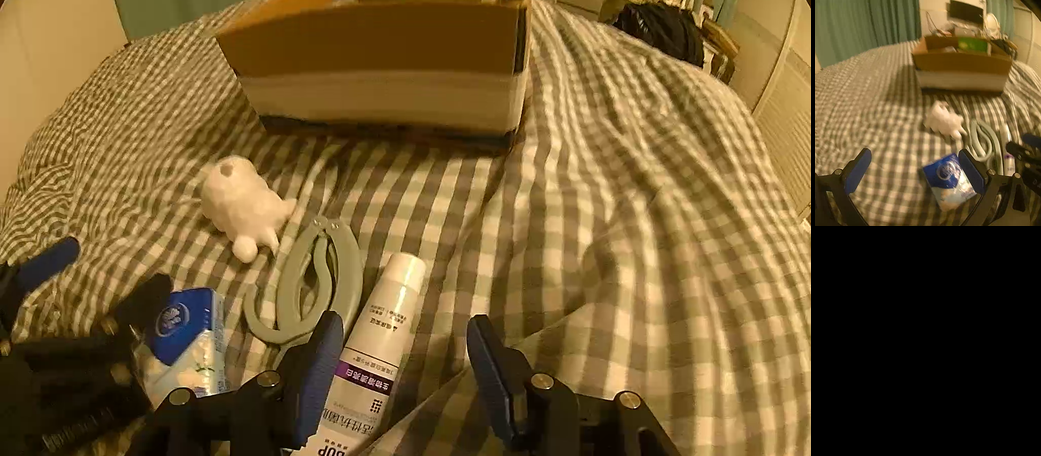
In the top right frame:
Q: Which of these two is further from the camera: point 934,106, the blue-and-white tissue pack at 950,180?
A: Point 934,106
Q: What's the depth to the checked bedspread at 857,104?
A: Around 23.9 cm
Q: what depth is point 841,46 at
A: Around 69.3 cm
Q: Give me the direct distance from point 841,46 to the checked bedspread at 857,104.
A: Around 111.5 cm
Q: I need to know which is nearer the camera, point 971,87 or point 949,66.
A: Point 949,66
Q: Tell me whether point 837,132 is closer to the camera than point 825,110.
A: Yes
Q: Point 850,121 is how far from the camera?
A: Around 20.2 cm
